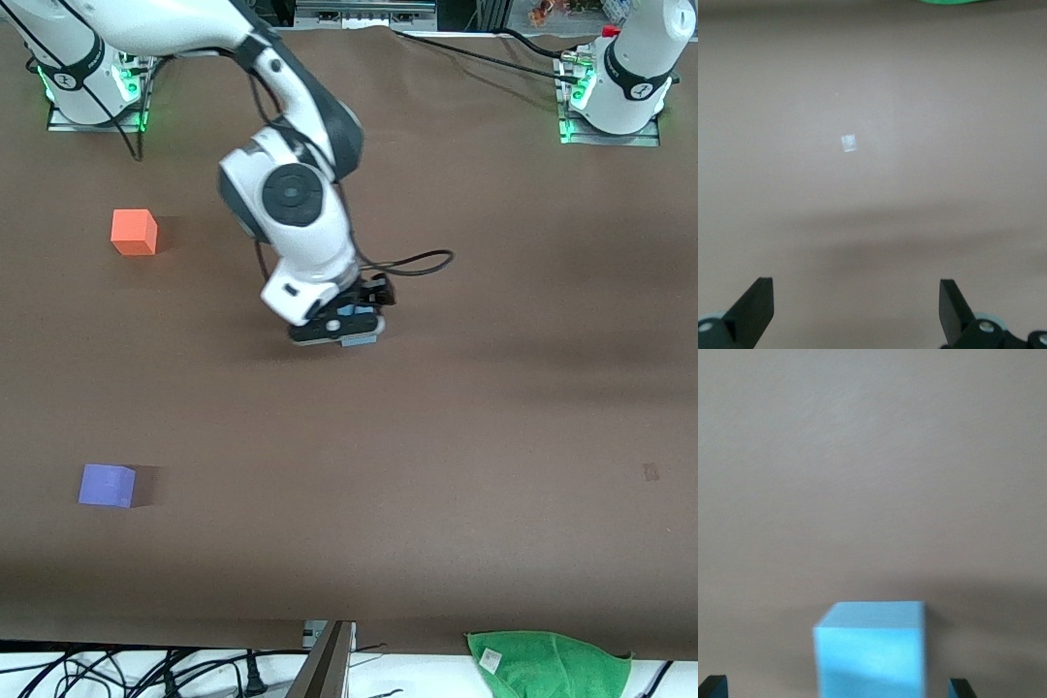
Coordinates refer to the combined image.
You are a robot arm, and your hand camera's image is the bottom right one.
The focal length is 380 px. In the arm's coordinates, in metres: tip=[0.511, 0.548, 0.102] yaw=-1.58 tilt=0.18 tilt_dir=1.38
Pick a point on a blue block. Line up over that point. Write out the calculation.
Blue block: pixel (873, 679)
Where the gripper would land: (858, 652)
Offset right in the image ≈ 0.008 m
Offset up in the image ≈ -0.014 m
Image right, in the arm's axes = (cos(yaw), sin(yaw)) = (cos(-1.58), sin(-1.58)) = (-0.009, -1.000)
Image up, in the arm's axes = (-sin(yaw), cos(yaw)) = (1.000, -0.009)
Move = offset right × image right + offset up × image up = 0.008 × (-0.009, -1.000) + (-0.014) × (1.000, -0.009) = (-0.014, -0.008) m
Goal = tip + move = (0.511, 0.548) + (-0.014, -0.008) = (0.497, 0.540) m
Length of the move = √((-0.014)² + (-0.008)²) = 0.016 m
Already lined up (within 0.02 m)? 0.016 < 0.02, so yes
